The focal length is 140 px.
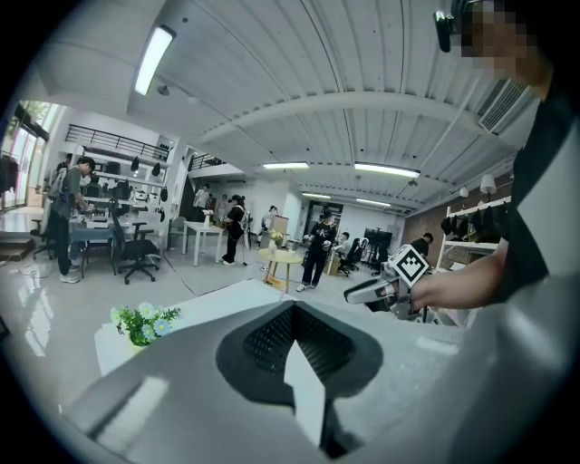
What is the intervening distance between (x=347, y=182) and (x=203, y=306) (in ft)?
15.098

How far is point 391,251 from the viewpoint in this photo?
452.2cm

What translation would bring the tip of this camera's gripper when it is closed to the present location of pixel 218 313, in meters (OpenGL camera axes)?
(-0.301, -0.267, -0.357)

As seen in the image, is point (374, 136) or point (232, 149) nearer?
point (374, 136)

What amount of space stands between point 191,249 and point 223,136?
2.848 metres

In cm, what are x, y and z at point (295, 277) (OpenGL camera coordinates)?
(9.0, -97.2, -290.8)

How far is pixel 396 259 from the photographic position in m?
0.253

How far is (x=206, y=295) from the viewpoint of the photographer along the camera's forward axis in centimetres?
55.3

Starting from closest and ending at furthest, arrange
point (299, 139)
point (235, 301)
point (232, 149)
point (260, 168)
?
point (235, 301)
point (299, 139)
point (232, 149)
point (260, 168)

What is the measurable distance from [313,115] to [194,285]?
3.101 meters

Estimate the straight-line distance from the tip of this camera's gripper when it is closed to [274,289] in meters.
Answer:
0.718

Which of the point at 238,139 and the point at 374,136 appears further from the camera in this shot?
the point at 238,139

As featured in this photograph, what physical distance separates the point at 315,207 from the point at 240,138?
3.328 metres

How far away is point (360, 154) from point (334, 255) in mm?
2551

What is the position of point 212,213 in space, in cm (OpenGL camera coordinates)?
(-156.6, 39.7, -247.4)

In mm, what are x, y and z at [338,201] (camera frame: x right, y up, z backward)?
(1712, 1169, -4807)

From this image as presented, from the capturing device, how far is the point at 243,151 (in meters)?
3.362

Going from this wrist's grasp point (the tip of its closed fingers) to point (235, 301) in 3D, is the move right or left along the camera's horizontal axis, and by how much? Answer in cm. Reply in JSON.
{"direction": "left", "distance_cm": 27.5}

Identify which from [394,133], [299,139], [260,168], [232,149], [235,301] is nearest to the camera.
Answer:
[235,301]

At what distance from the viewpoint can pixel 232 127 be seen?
2.084m

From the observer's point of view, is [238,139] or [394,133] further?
[238,139]

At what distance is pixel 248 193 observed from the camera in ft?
16.304

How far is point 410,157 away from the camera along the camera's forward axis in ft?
6.194

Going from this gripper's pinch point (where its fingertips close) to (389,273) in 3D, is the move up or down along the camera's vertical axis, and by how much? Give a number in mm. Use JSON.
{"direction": "down", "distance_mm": 41}

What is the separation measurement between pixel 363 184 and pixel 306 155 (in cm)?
206.6

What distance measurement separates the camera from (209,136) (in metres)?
2.422

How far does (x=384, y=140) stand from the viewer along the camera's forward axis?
1.765m
